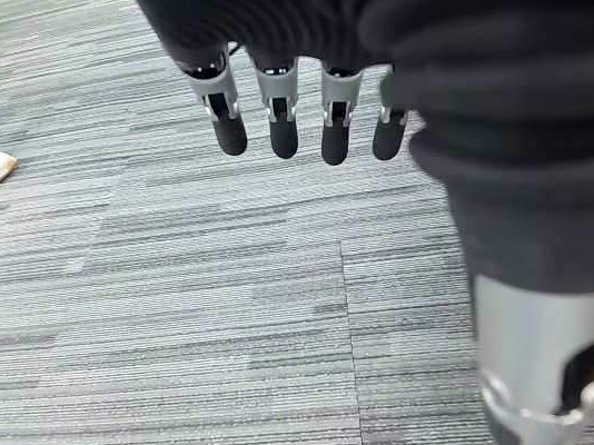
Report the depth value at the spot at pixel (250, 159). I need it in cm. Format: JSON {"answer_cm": 61.2}
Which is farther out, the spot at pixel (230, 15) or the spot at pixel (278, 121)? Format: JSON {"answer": "spot at pixel (278, 121)"}
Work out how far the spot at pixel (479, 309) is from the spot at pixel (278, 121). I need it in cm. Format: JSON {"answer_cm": 12.2}
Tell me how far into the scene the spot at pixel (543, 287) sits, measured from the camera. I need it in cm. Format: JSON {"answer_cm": 6.1}
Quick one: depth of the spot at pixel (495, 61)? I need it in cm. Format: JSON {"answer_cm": 5.1}
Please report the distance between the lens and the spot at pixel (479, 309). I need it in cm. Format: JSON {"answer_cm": 7.4}
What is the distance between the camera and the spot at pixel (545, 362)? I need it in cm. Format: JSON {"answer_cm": 6.7}
